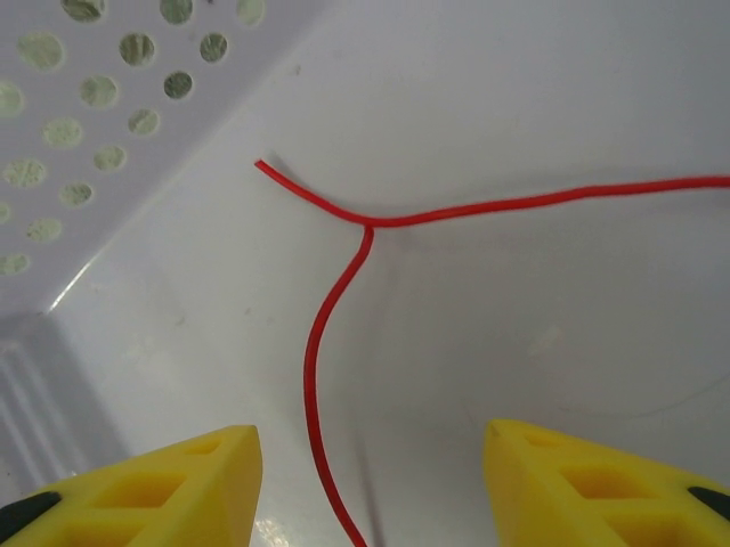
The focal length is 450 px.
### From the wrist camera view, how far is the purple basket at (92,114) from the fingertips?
Around 0.114 metres, I'd say.

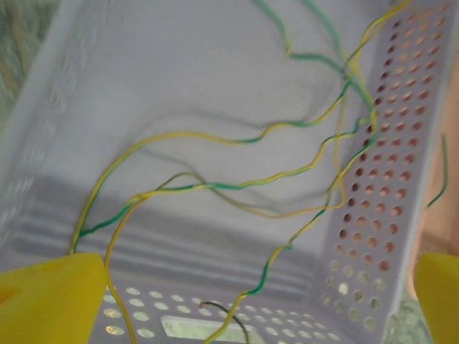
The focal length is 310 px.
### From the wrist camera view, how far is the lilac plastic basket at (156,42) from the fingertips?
Around 0.183 metres, I'd say.

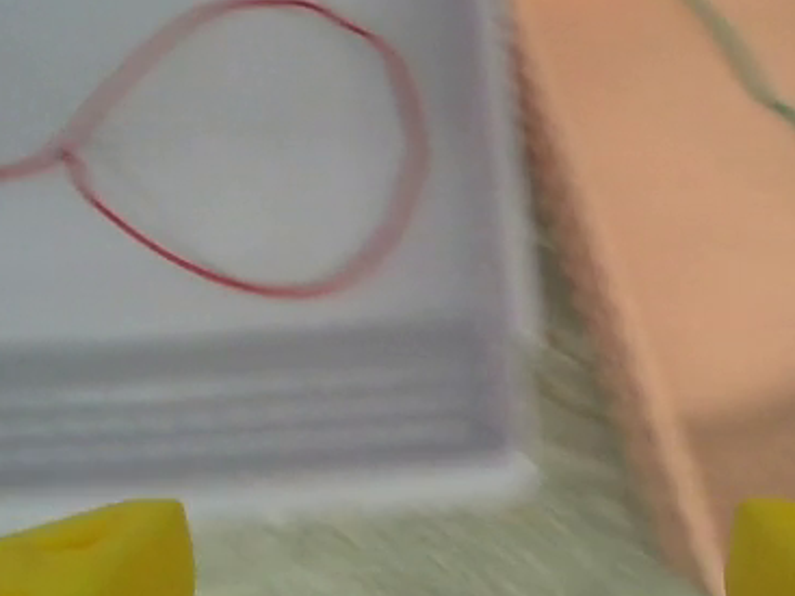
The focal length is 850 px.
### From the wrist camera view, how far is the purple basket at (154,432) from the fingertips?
Around 0.265 metres, I'd say.

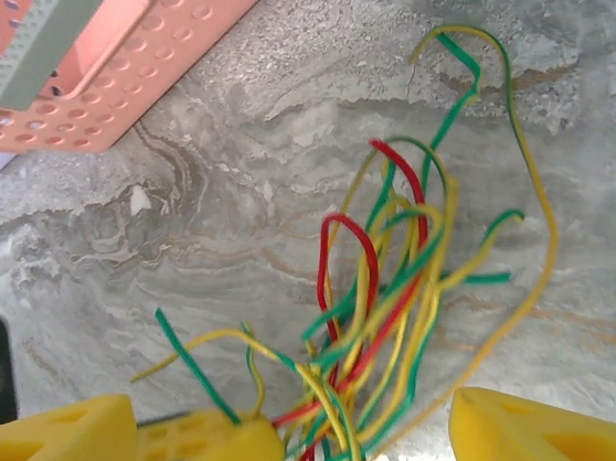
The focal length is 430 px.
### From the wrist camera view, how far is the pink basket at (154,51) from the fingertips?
Around 0.176 metres, I'd say.

